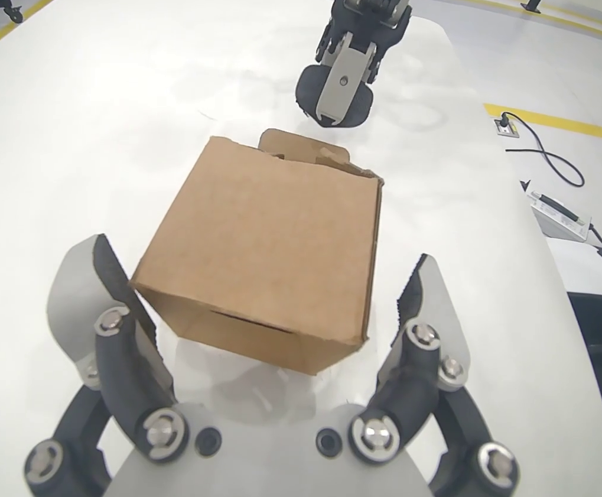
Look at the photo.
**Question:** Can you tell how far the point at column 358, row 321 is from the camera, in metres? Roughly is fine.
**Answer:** 0.10m.

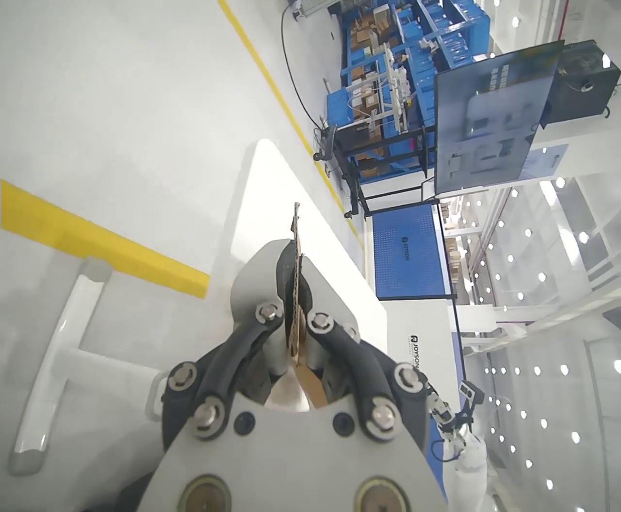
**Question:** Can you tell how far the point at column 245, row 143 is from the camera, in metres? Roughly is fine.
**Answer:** 1.25m.

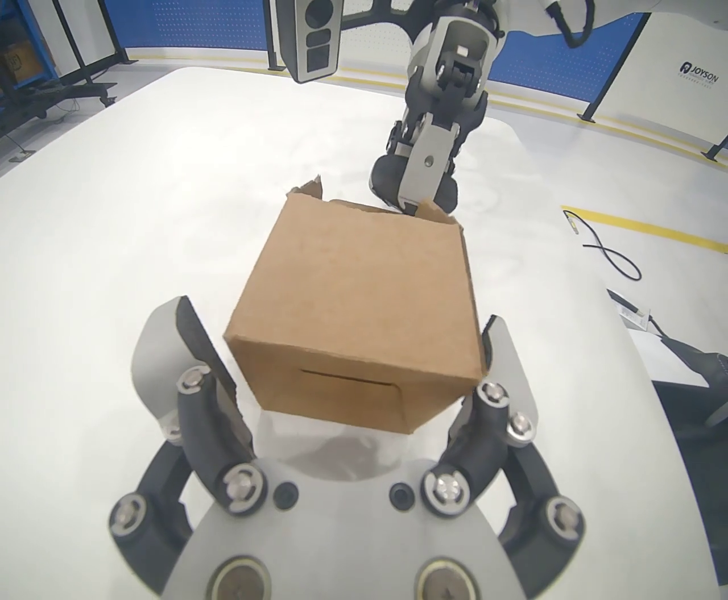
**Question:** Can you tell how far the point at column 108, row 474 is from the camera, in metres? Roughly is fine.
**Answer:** 0.12m.

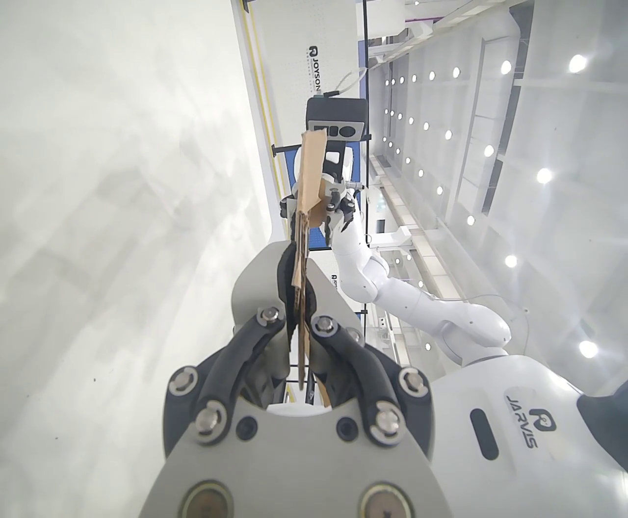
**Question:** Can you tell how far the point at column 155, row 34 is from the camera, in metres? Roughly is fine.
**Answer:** 0.25m.

